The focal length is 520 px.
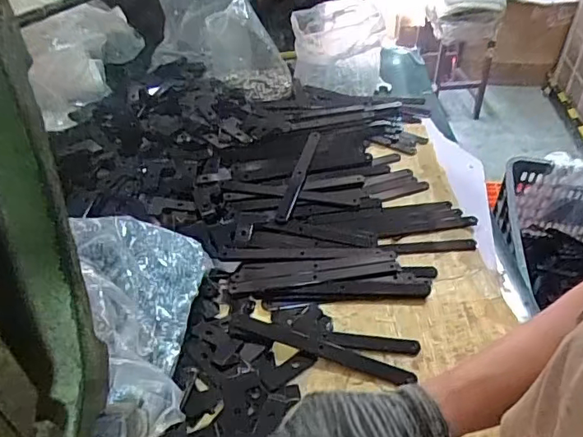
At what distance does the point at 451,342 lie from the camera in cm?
54.7

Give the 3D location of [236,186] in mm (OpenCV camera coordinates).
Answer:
(-79, -47, 756)

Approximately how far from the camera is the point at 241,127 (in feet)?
2.784

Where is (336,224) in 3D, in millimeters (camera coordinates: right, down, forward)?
(61, 8, 701)

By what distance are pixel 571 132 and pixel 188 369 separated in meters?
2.467

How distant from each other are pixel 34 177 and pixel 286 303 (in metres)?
0.441

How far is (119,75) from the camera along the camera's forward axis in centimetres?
104.8

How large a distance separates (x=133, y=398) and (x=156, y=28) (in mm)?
898

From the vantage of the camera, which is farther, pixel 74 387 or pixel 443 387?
pixel 443 387

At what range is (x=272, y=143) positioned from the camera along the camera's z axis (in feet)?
2.692

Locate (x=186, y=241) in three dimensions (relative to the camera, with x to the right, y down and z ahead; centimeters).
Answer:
(-12.1, 2.7, 61.0)

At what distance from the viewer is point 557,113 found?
8.493ft

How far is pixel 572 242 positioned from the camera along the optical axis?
1.578m

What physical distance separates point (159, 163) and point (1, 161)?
2.041ft

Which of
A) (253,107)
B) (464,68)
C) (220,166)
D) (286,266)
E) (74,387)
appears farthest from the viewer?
(464,68)

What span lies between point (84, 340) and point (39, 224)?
0.050 meters

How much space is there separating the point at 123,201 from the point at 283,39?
0.612m

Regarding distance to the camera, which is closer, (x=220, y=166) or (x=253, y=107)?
(x=220, y=166)

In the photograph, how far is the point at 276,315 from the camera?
0.590 m

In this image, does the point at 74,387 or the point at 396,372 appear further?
the point at 396,372

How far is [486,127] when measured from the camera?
2.594 meters

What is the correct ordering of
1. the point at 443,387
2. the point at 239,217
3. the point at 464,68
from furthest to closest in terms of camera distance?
the point at 464,68, the point at 239,217, the point at 443,387

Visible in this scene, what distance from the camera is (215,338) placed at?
1.828 ft
